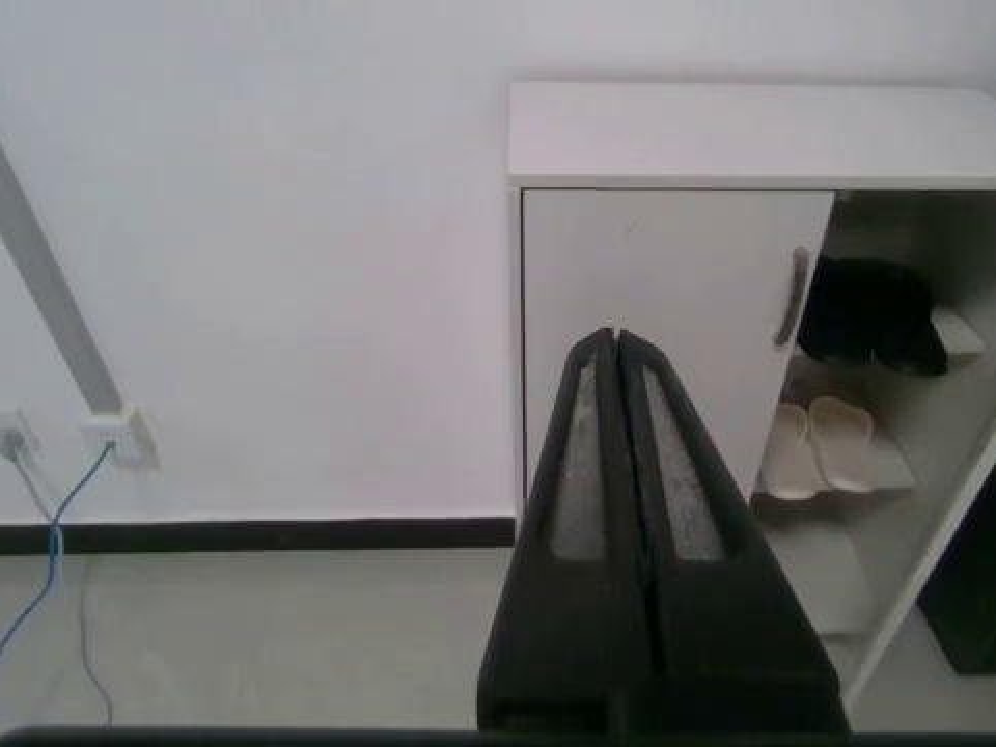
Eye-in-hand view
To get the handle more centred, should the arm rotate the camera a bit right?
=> yes
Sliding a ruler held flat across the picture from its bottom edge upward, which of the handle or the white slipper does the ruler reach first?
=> the white slipper
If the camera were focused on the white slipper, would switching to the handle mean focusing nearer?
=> yes
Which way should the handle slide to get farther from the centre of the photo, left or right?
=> right
